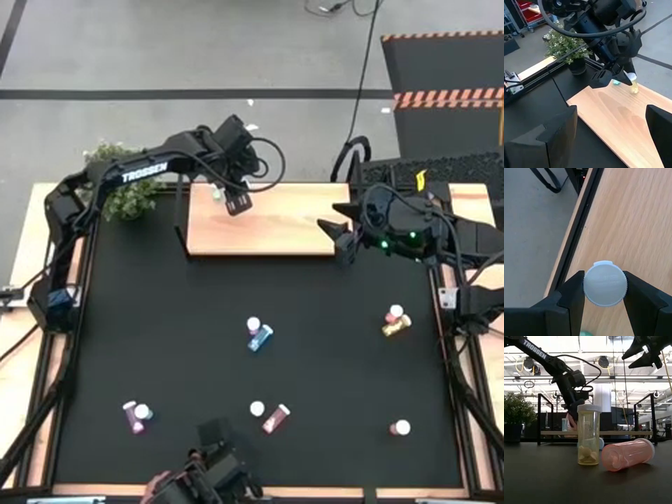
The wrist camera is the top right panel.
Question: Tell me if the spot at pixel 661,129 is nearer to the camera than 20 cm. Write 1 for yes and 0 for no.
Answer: 1

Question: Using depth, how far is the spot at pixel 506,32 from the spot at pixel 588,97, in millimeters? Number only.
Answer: 4083

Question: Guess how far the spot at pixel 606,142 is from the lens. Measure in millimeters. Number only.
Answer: 336

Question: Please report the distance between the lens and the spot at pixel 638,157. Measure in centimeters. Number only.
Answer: 29.2

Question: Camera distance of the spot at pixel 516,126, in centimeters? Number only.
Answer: 51.2

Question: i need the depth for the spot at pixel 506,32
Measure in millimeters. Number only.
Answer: 3780

